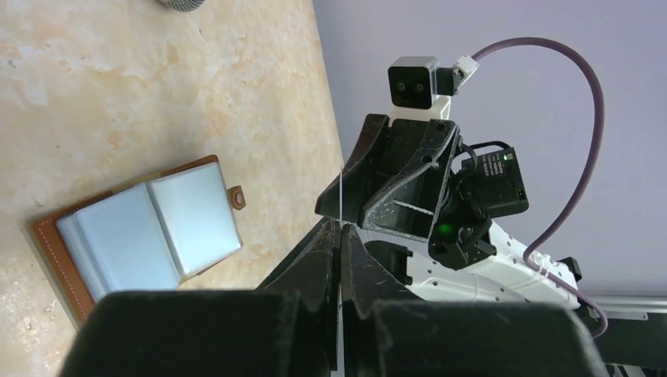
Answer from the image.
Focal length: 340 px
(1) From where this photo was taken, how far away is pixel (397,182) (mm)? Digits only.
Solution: 242
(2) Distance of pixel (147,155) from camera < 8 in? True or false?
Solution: false
